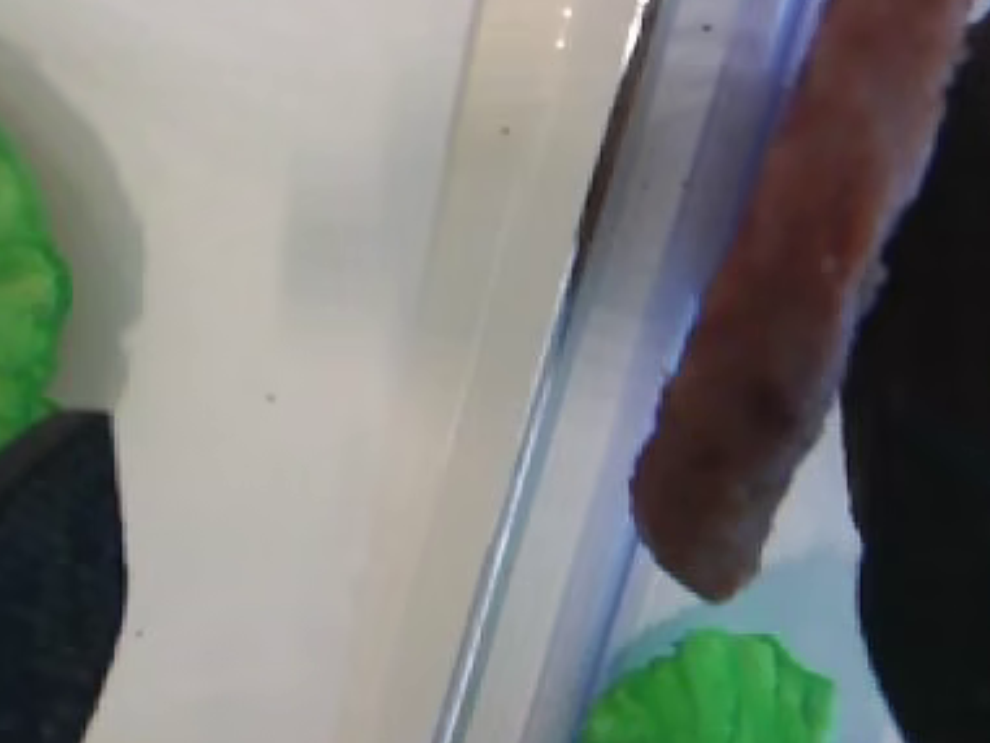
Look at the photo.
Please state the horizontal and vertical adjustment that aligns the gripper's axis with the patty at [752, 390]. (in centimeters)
2.7 cm right and 0.6 cm up in the gripper's own frame.

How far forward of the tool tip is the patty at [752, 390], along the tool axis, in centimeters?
0.9 cm along the approach axis.

